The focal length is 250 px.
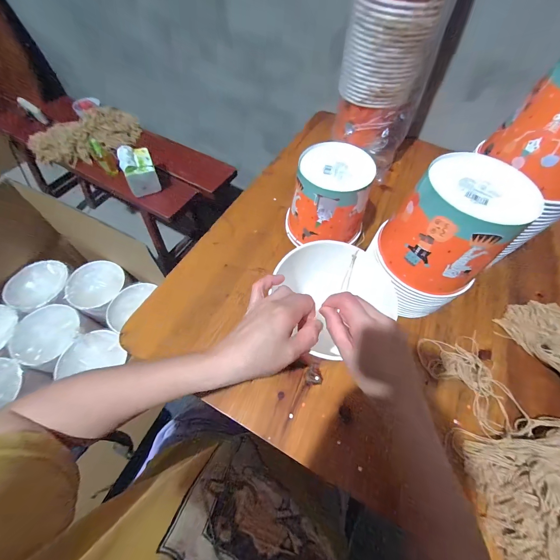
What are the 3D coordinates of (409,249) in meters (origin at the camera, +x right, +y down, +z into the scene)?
(0.183, -0.042, 0.350)

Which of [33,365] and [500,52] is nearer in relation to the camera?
[500,52]

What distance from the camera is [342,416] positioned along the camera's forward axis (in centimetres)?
36.4

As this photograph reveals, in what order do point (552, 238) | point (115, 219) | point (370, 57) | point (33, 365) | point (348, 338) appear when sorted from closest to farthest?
point (348, 338) → point (370, 57) → point (552, 238) → point (33, 365) → point (115, 219)

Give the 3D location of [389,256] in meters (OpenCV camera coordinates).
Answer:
(0.173, -0.037, 0.391)

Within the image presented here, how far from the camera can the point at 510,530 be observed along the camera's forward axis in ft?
0.979

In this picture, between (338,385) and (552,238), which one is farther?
(552,238)

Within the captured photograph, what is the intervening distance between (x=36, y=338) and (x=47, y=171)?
940 mm

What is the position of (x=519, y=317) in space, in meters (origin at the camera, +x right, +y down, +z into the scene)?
(0.430, 0.067, 0.445)

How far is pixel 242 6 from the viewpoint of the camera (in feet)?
2.456

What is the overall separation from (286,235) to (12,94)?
139.3cm

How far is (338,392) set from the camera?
0.381 metres

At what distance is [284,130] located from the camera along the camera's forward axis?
96.6 cm

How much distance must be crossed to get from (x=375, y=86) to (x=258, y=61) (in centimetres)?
52.2

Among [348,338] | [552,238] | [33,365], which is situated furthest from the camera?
[33,365]

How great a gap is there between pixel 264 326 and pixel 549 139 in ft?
1.370

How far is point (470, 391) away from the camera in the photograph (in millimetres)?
389

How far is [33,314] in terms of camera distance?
0.693 meters

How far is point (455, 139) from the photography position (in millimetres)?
682

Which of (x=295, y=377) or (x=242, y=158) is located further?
(x=242, y=158)

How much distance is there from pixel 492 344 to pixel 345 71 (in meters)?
0.636

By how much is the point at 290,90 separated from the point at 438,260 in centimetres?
87.9

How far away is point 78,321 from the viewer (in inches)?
27.79
